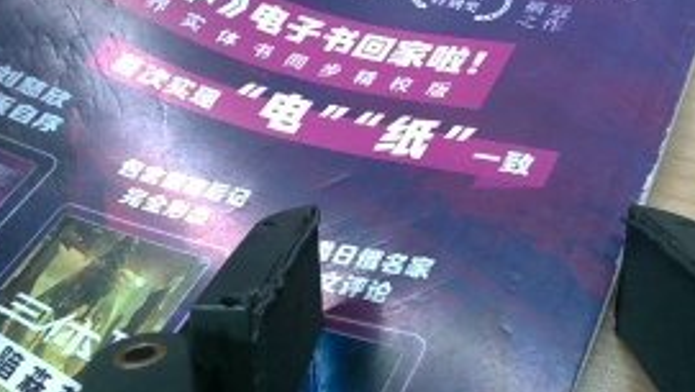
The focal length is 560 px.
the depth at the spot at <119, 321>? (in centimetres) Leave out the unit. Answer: 11.7
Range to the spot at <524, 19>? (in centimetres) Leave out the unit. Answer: 13.6
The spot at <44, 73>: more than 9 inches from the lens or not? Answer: No
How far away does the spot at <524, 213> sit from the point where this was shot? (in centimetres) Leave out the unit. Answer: 10.7
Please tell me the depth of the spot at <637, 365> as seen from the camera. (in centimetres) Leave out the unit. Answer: 9.2
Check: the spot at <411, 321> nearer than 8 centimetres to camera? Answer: No
